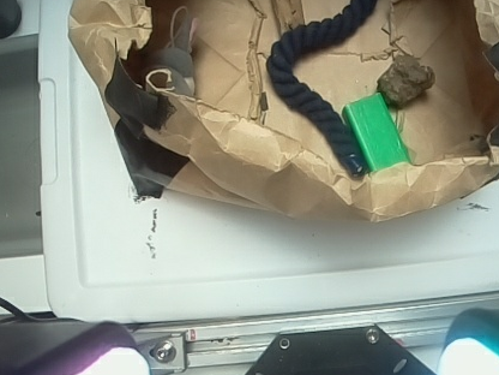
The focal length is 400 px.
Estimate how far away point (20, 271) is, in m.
0.31
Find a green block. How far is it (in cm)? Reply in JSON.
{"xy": [376, 132], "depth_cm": 27.7}
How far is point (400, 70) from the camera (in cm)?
27.5
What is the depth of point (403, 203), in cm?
19.7
